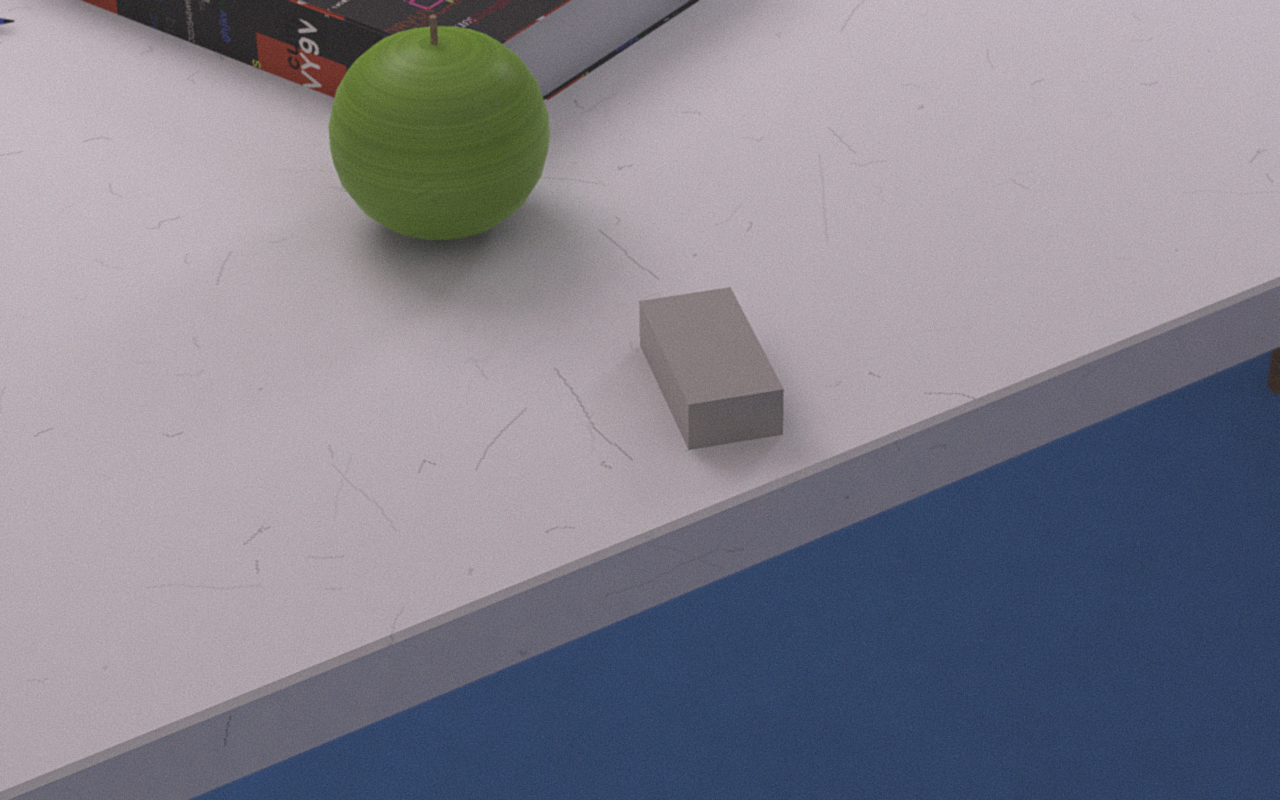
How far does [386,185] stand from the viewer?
1070 mm

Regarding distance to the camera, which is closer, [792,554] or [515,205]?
[515,205]

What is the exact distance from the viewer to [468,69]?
3.506ft

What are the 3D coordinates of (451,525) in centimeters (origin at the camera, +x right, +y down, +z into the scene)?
(-5.7, 3.8, 97.4)

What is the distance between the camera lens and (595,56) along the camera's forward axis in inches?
47.39

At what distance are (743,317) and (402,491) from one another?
0.128 m

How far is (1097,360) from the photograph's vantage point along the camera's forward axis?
3.431ft

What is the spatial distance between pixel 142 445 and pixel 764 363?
19.7cm

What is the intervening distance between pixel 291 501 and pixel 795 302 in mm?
192

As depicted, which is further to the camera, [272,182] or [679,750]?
[679,750]

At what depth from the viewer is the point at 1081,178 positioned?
3.721ft

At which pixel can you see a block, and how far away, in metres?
[711, 368], 1.010 metres

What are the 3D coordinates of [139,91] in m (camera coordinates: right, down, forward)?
(-0.186, -0.115, 1.193)

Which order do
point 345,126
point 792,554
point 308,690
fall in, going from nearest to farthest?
1. point 308,690
2. point 345,126
3. point 792,554

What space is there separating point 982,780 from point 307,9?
4.025ft

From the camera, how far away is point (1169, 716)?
232.4 cm

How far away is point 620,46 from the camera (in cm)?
121.5

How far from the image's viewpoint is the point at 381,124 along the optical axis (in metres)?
1.064
